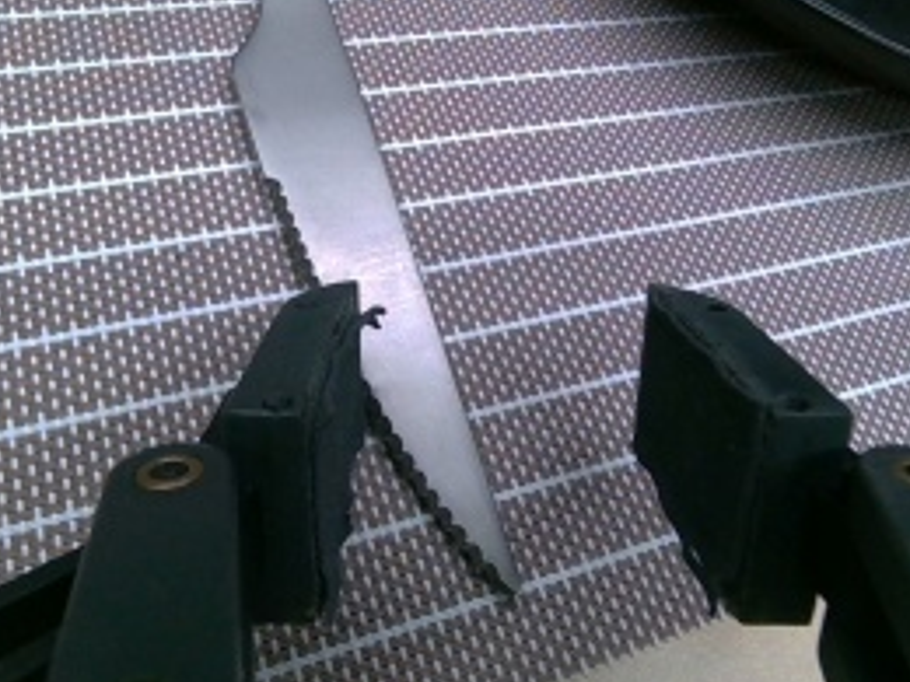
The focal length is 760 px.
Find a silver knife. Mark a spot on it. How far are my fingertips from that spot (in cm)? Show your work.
Where the fingertips would meet: pixel (505, 362), depth ≈ 11.4 cm
Silver knife: pixel (295, 75), depth ≈ 13.6 cm
Ahead = object depth - fingertip depth = 13.6 - 11.4 = 2.2 cm
Right of the fingertips ≈ -3.6 cm
Down from the fingertips ≈ -5.0 cm
Straight-line distance = sqrt(ahead^2 + right^2 + down^2) = sqrt(2.2^2 + (-3.6)^2 + (-5.0)^2) = 6.5 cm
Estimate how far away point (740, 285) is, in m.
0.135
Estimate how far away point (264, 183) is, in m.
0.125
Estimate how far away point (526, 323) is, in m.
0.122
